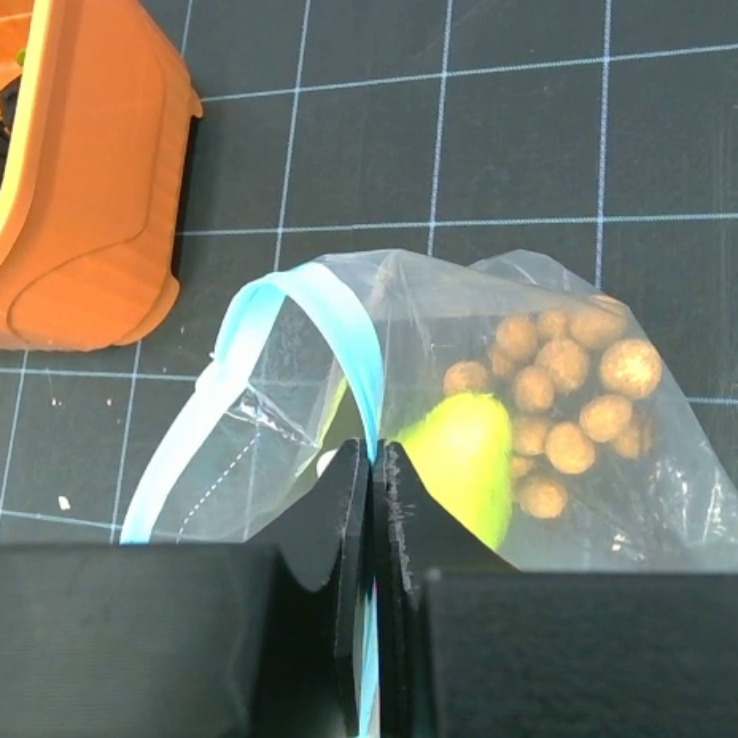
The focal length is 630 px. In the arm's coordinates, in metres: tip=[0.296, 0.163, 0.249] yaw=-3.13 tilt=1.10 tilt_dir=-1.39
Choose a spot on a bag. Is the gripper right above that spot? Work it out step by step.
Bag: pixel (533, 406)
Spot straight below the gripper: (496, 488)
Error right in the image ≈ 0.026 m
Error up in the image ≈ 0.041 m
Image right, in the arm's axes = (cos(yaw), sin(yaw)) = (cos(-3.13), sin(-3.13)) = (-1.000, -0.012)
Image up, in the arm's axes = (-sin(yaw), cos(yaw)) = (0.012, -1.000)
Move = error right × image right + error up × image up = 0.026 × (-1.000, -0.012) + 0.041 × (0.012, -1.000) = (-0.026, -0.041) m
Goal = tip + move = (0.296, 0.163) + (-0.026, -0.041) = (0.270, 0.122) m
Length of the move = √((-0.026)² + (-0.041)²) = 0.049 m
Lined up (within 0.02 m)? 0.049 ≥ 0.02, so no
